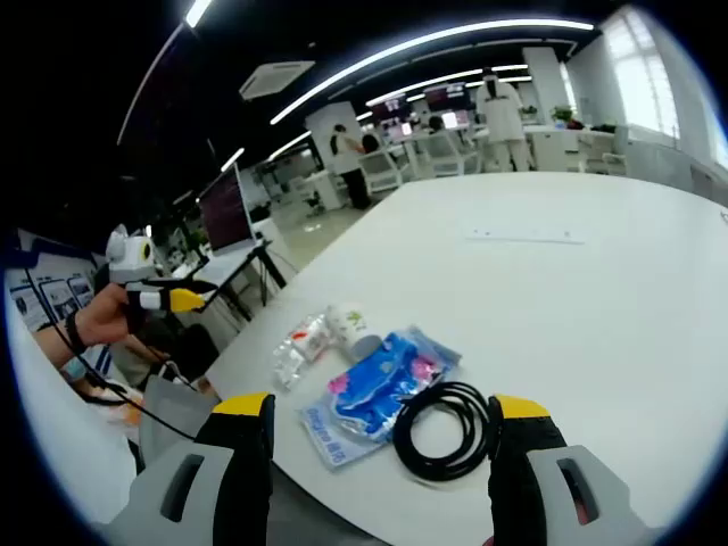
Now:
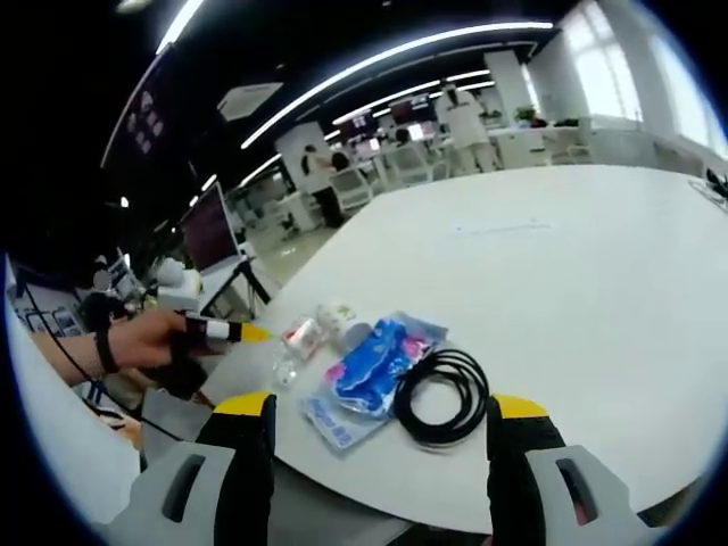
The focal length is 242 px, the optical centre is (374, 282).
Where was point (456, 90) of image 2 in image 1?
[497, 81]
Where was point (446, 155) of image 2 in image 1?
[479, 146]
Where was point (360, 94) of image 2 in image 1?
[393, 78]
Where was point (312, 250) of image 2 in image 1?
[334, 234]
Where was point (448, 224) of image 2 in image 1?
[477, 226]
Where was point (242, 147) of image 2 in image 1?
[272, 122]
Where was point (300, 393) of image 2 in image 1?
[301, 397]
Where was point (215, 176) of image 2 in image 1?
[241, 151]
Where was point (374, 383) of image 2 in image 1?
[376, 404]
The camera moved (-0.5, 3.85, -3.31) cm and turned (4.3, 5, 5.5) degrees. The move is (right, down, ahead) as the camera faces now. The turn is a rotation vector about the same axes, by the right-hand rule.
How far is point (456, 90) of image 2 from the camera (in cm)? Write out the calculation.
In image 1: (497, 81)
Lens distortion: too large to triangulate
Depth by eye ≈ 191.0 cm
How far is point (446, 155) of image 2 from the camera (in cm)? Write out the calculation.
In image 1: (479, 146)
Lens distortion: too large to triangulate
Depth by eye ≈ 273.4 cm
